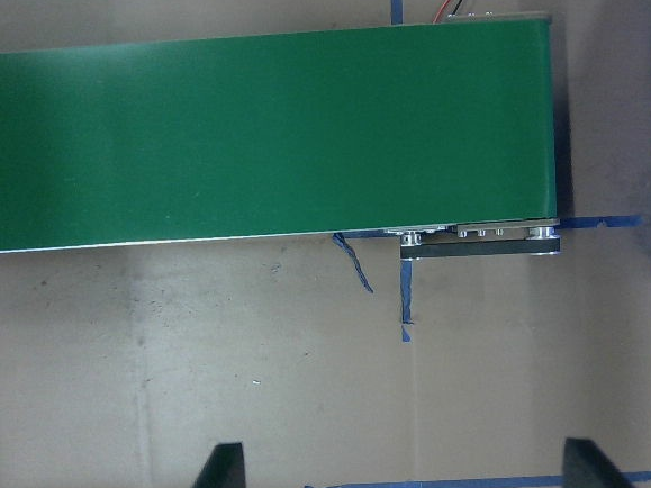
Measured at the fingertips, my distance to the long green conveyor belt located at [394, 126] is 286 mm.
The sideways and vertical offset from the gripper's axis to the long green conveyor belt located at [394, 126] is 11 mm to the right and 135 mm up.
